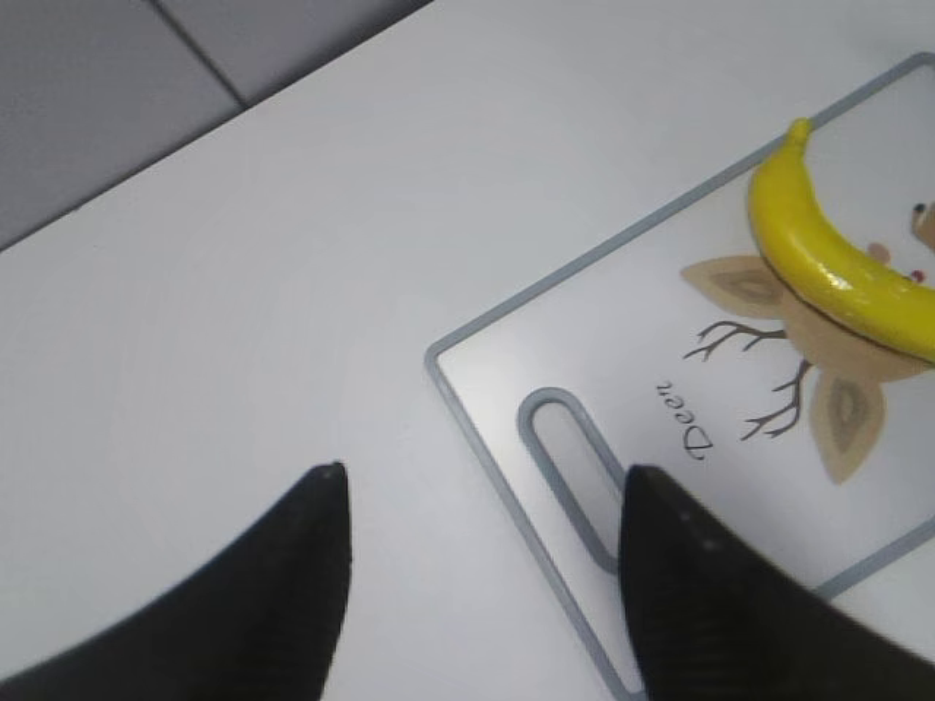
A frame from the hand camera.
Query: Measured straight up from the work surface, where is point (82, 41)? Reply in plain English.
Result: Its height is 10.1 centimetres.
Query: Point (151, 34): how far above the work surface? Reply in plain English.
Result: Its height is 8.1 centimetres.
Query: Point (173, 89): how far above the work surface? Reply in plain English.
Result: It's 3.9 centimetres up.
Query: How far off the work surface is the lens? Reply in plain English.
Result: It's 42.3 centimetres up.
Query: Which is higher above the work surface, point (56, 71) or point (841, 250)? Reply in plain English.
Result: It's point (56, 71).
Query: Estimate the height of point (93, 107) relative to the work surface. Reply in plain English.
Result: It's 6.0 centimetres up.
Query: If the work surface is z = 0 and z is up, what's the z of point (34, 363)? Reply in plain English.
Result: It's 0.0 centimetres up.
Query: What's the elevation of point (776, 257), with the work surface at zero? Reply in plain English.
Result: Its height is 2.4 centimetres.
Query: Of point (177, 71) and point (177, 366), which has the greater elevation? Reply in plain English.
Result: Point (177, 71) is higher.
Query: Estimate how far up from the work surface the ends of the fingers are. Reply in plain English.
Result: The drop is 29.9 centimetres.
